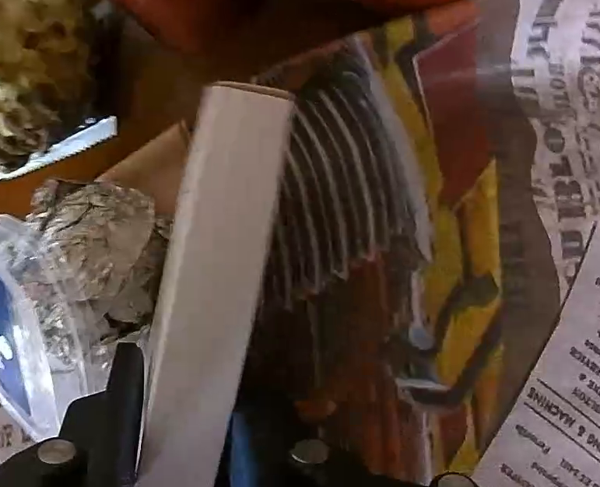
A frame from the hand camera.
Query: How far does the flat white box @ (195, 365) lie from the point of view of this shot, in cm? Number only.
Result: 9.3
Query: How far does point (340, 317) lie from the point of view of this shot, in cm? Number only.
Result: 12.8
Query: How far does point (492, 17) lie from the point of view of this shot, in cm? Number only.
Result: 10.6
